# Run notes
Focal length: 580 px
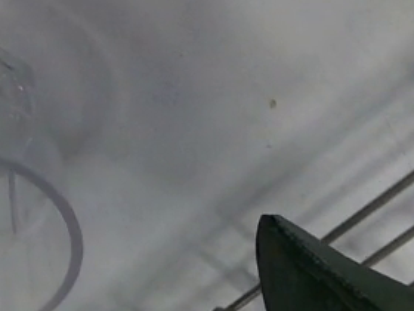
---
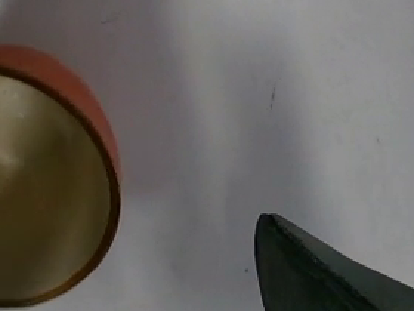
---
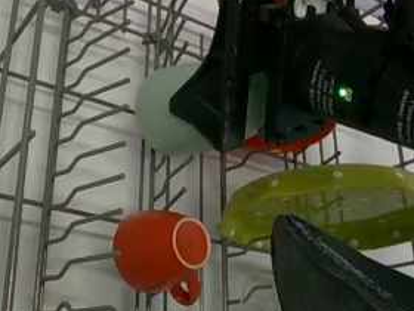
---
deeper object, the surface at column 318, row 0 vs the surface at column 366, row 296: the surface at column 318, row 0
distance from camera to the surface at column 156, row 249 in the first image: 24.0 cm
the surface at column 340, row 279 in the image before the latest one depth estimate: 10.1 cm
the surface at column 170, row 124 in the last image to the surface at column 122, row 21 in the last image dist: 18.3 cm
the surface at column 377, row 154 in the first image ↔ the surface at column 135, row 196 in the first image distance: 9.7 cm
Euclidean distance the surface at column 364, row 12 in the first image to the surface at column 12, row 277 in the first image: 16.7 cm
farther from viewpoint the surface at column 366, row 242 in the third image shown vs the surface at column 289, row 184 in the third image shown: the surface at column 366, row 242 in the third image shown
